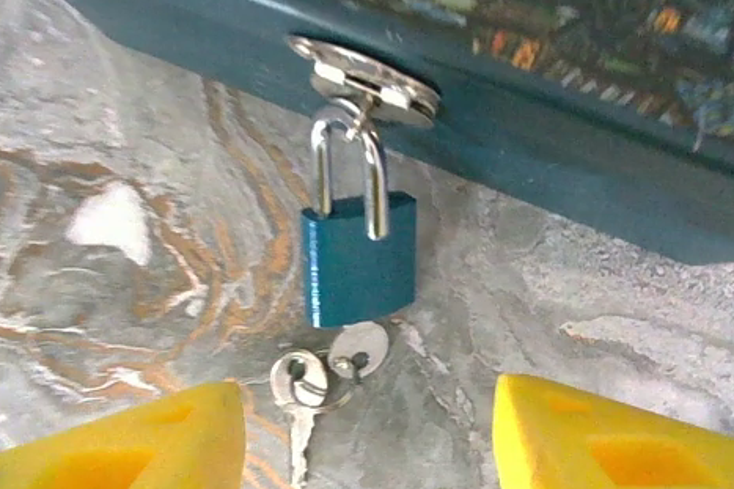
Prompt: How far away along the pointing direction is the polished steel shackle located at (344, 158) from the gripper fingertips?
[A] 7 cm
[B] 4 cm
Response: [A] 7 cm

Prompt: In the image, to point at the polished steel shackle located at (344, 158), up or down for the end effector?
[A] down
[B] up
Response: [B] up

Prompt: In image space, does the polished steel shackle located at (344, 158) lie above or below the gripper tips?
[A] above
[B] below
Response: [A] above

